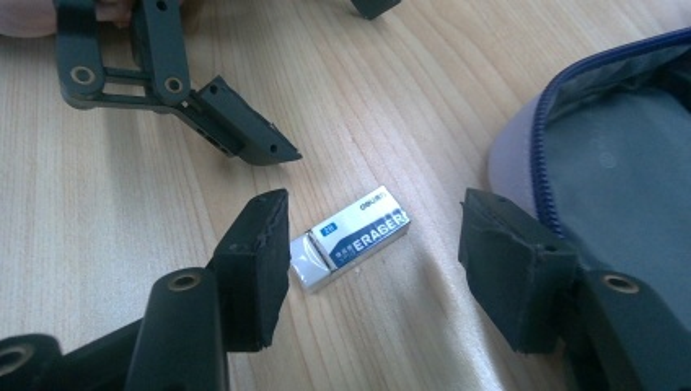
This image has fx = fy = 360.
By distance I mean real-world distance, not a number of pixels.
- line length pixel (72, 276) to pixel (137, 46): 8.7 cm
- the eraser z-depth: 12.1 cm
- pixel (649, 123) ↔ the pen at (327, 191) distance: not in view
